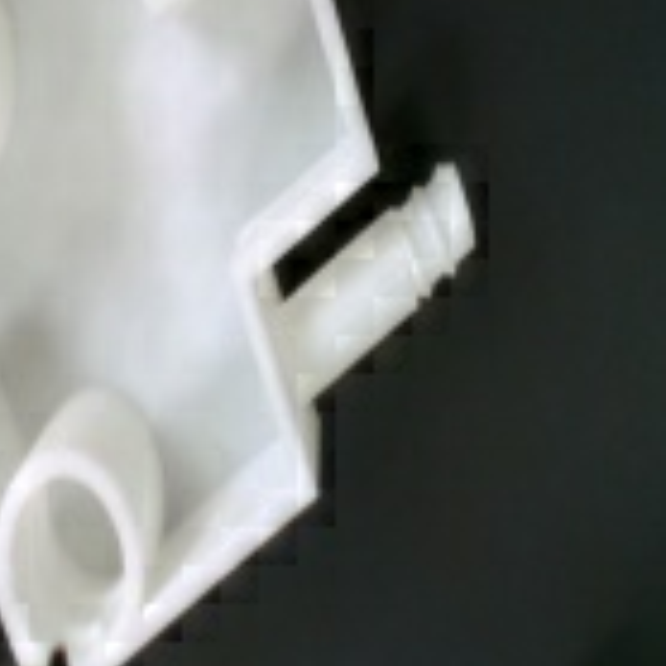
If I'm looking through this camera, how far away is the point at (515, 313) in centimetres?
About 19.4 centimetres.
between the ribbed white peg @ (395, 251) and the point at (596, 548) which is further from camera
The point at (596, 548).
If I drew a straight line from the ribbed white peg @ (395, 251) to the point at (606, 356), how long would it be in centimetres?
About 6.3 centimetres.
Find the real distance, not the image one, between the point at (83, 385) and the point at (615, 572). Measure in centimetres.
About 14.3 centimetres.
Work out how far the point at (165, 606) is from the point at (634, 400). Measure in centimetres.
About 12.2 centimetres.
